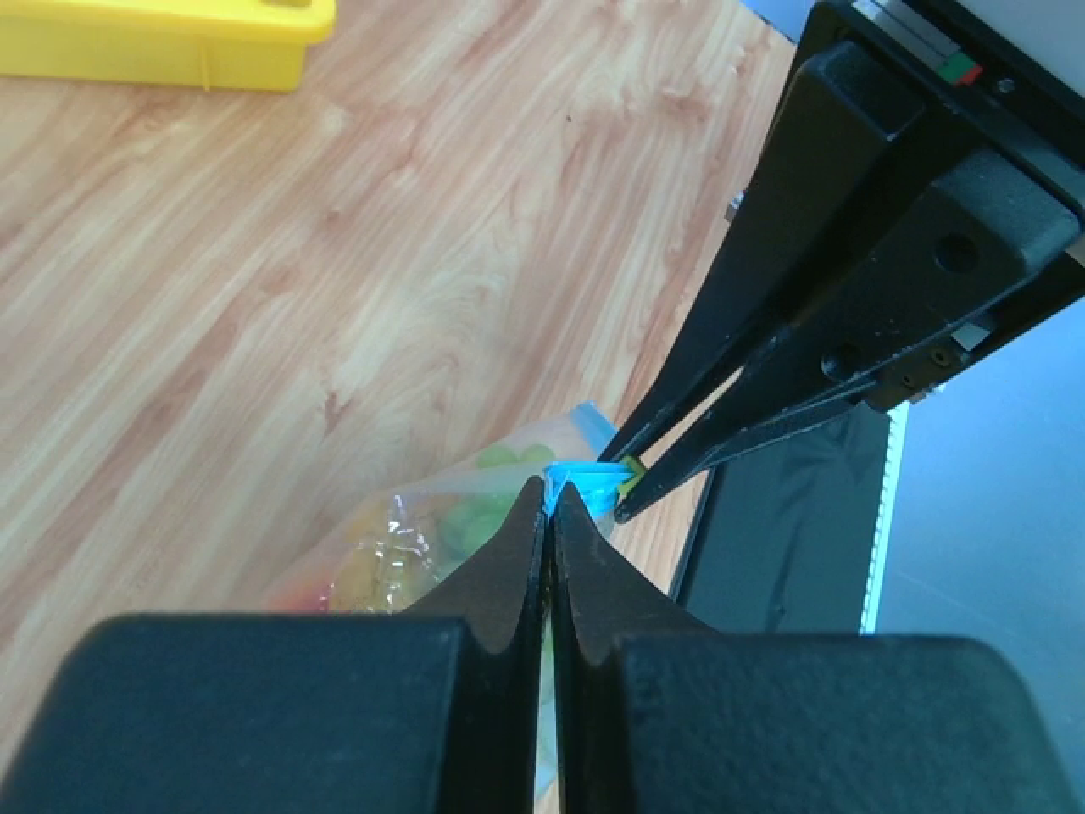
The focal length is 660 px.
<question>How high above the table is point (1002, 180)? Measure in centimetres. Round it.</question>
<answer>27 centimeters</answer>
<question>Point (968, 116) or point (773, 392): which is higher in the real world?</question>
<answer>Point (968, 116)</answer>
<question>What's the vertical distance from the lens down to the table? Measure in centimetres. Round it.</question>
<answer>32 centimeters</answer>
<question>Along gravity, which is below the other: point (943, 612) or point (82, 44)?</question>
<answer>Point (943, 612)</answer>
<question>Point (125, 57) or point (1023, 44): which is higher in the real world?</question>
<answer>Point (1023, 44)</answer>
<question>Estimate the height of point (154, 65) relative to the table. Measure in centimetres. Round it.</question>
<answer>2 centimeters</answer>
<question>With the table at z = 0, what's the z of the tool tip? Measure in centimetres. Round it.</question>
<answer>18 centimeters</answer>
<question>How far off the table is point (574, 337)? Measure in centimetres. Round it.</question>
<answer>0 centimeters</answer>
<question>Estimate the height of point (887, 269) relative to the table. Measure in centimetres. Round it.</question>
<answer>25 centimeters</answer>
